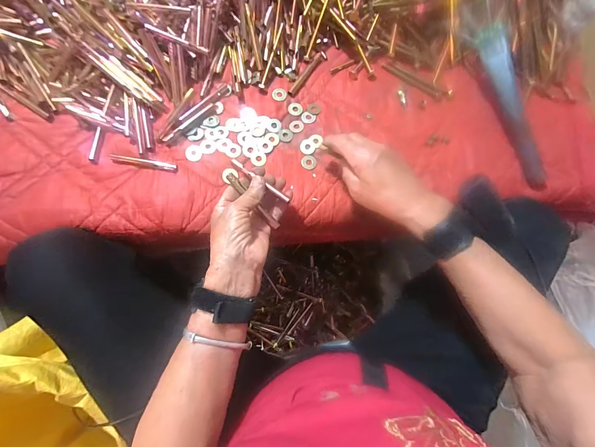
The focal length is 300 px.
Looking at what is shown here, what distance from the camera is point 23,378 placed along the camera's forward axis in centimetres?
36.5

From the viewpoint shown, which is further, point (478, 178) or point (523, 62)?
point (523, 62)

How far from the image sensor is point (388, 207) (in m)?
0.337

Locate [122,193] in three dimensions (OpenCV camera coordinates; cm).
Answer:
(-23.4, -4.0, 40.6)

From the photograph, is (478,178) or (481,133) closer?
(478,178)

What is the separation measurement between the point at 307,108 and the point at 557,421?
0.450 meters

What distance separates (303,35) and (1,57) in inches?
16.96

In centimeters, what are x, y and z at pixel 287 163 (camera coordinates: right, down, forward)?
(-1.5, -8.7, 43.8)

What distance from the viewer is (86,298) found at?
0.363 metres

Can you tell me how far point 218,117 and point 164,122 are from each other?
76mm

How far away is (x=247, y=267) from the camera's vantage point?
31.7 cm

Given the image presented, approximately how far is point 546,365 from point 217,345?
12.05 inches

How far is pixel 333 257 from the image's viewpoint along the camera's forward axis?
0.756m

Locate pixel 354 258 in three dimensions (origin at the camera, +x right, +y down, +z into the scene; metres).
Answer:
(0.155, 0.094, 0.821)

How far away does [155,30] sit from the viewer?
0.423m

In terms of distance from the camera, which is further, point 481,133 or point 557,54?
point 557,54

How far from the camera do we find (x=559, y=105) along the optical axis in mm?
496

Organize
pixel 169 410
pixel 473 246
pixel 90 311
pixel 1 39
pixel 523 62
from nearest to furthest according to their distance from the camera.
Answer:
pixel 169 410 → pixel 473 246 → pixel 90 311 → pixel 1 39 → pixel 523 62

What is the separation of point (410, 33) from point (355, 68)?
4.82 inches

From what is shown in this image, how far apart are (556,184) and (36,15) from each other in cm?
81.9

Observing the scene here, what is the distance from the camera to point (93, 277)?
372 mm

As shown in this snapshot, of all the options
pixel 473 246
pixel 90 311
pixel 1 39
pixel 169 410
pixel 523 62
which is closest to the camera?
pixel 169 410

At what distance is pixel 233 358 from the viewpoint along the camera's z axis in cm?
31.1
